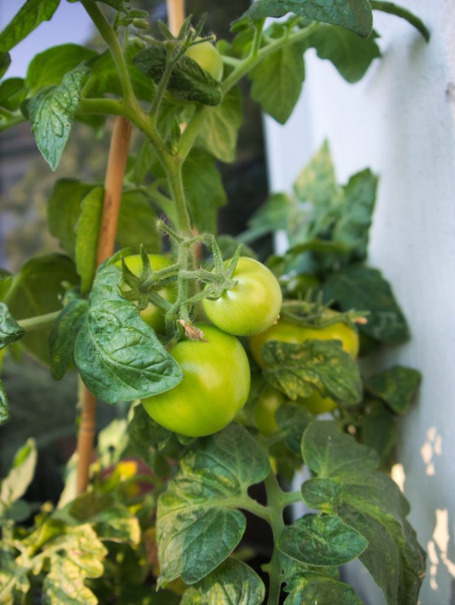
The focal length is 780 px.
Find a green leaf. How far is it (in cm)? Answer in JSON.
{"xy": [207, 503], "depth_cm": 45.1}
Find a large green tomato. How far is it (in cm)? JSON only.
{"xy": [204, 384], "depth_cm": 40.6}
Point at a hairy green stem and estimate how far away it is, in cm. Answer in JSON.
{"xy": [38, 321], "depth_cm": 49.0}
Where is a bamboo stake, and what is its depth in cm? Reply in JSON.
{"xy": [103, 253], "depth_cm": 50.8}
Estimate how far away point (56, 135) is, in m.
0.403
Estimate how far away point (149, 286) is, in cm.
41.7
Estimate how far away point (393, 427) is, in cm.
57.7
